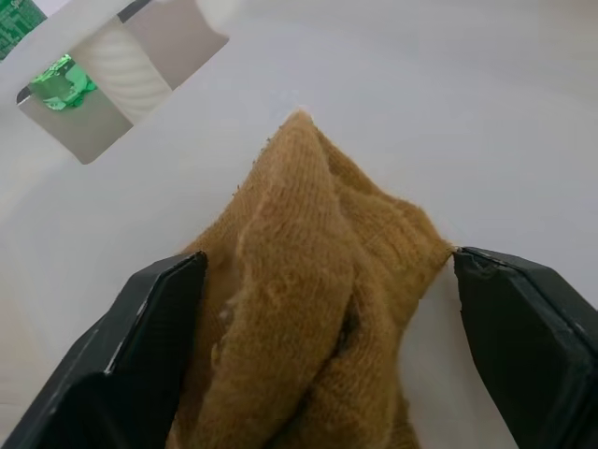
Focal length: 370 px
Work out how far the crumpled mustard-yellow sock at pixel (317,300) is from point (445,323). 51 millimetres
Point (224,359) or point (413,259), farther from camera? point (413,259)
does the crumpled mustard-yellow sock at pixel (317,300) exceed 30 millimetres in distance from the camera yes
